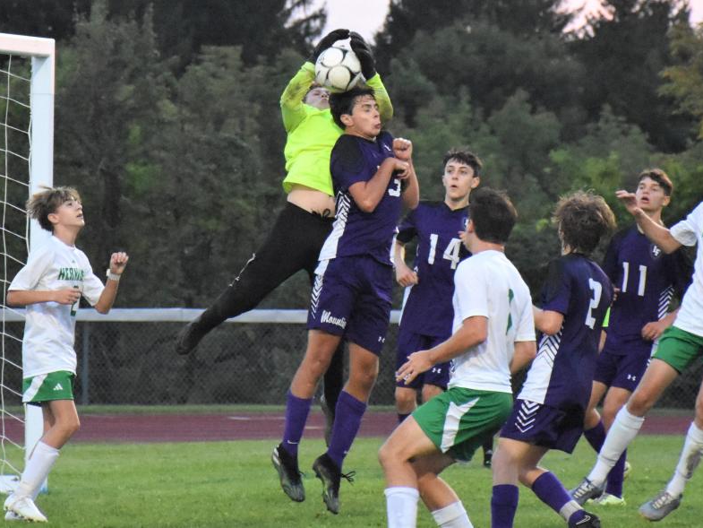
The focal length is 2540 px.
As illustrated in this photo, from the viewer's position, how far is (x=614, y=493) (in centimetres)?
1743

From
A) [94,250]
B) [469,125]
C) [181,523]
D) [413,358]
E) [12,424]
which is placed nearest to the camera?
[413,358]

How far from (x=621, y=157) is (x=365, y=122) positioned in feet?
156

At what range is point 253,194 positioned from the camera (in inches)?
2012

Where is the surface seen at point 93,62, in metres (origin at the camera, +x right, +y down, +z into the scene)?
(-4.82, -3.77, 47.43)

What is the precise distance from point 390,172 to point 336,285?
2.49ft

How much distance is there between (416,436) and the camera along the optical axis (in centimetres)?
1189

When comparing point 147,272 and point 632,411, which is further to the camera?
point 147,272

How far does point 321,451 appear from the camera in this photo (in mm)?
27205

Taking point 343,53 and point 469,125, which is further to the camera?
point 469,125

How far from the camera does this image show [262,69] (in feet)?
218

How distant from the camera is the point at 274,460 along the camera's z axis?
1543 centimetres

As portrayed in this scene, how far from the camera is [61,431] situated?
15446 millimetres

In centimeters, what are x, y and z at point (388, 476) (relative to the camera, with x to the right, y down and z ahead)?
(17, 100, 1193)

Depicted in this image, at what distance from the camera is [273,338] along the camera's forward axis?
135 ft

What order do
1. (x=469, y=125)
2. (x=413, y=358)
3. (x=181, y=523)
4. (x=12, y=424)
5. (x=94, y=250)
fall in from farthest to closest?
(x=469, y=125) > (x=94, y=250) > (x=12, y=424) > (x=181, y=523) > (x=413, y=358)

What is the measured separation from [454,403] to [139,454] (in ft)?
49.4

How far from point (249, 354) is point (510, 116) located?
36.9m

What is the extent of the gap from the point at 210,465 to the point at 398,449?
1084 cm

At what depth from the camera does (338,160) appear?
49.5 ft

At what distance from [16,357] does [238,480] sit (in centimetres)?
1961

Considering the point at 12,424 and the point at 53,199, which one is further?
the point at 12,424

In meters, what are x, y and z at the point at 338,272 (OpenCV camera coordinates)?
(-0.07, 0.05, 15.01)
